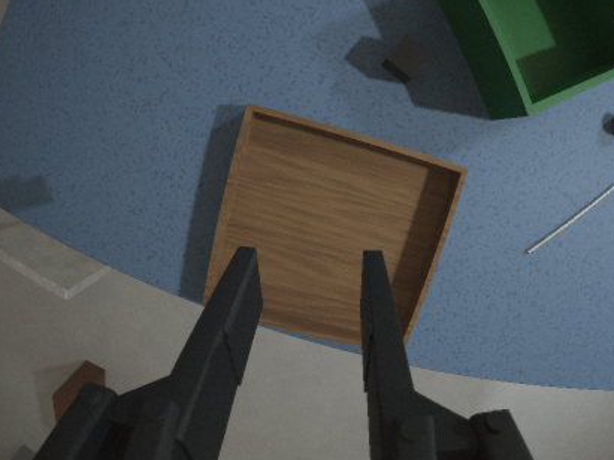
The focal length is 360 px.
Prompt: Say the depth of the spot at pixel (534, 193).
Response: 29.6 cm.

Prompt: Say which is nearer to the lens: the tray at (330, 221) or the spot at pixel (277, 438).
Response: The tray at (330, 221).

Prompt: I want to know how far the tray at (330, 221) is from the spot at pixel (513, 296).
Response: 20.6 cm.

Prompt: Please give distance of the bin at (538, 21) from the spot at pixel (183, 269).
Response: 42.2 cm.

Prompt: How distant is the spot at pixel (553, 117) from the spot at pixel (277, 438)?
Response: 151.6 cm.

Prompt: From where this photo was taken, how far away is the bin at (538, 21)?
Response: 25.3 cm.

